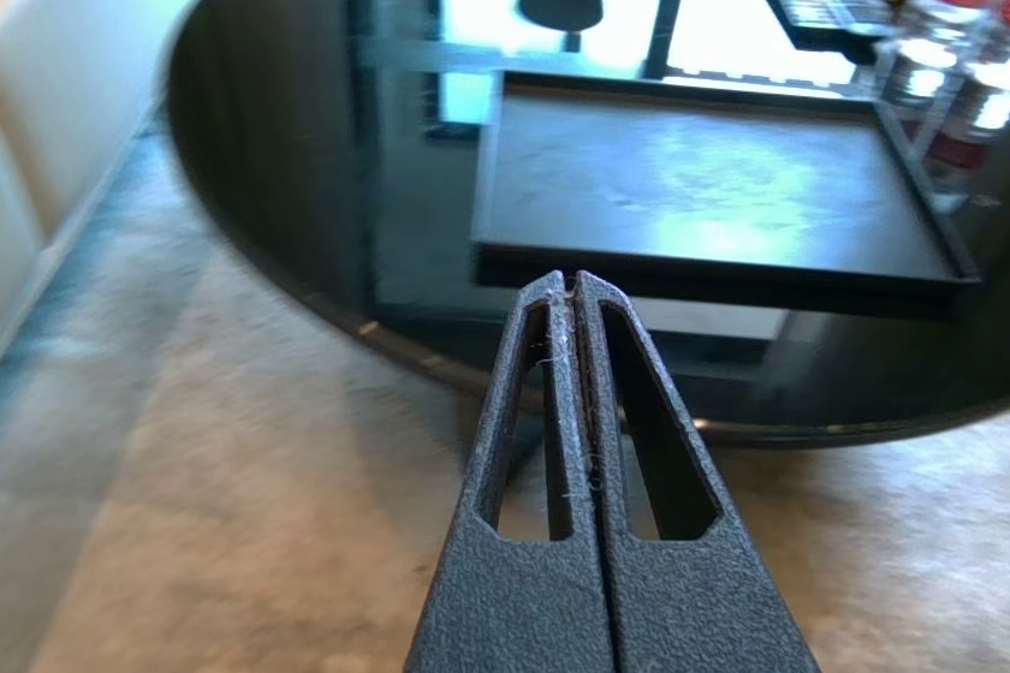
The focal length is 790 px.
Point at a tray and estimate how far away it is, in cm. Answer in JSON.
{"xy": [728, 196], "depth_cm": 61.4}
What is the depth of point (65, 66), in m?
0.953
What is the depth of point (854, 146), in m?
0.674
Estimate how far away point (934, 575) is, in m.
0.896
